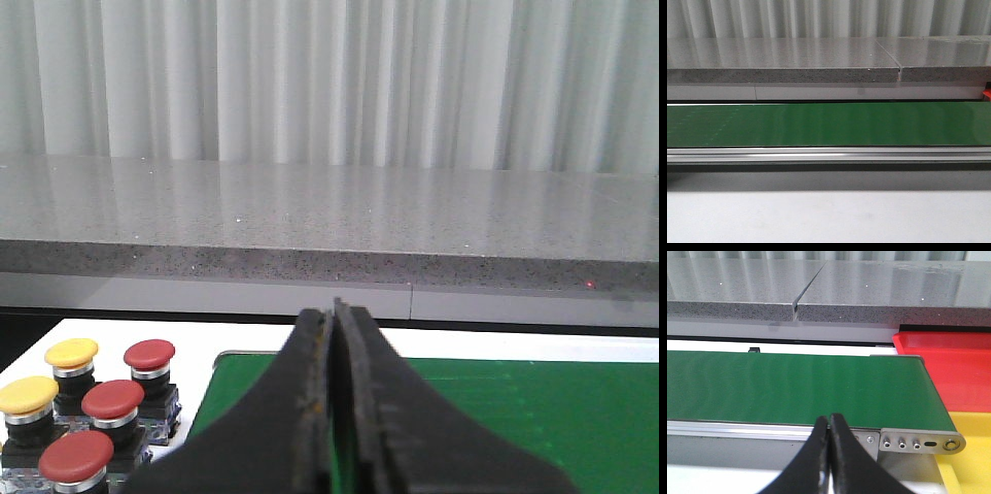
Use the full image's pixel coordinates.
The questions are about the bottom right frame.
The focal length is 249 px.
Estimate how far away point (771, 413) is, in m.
0.267
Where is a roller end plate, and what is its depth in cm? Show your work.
Pixel: (920, 439)
Endpoints: (879, 439), (966, 443)
Size in pixels = sqrt((966 - 879)^2 + (443 - 439)^2) = 87 px
Real size: about 8.1 cm
Depth = focal length * real size / size in pixels = 249 * 8.1 / 87 = 23.2 cm
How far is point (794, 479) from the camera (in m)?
0.067
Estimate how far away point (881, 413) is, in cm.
26.4
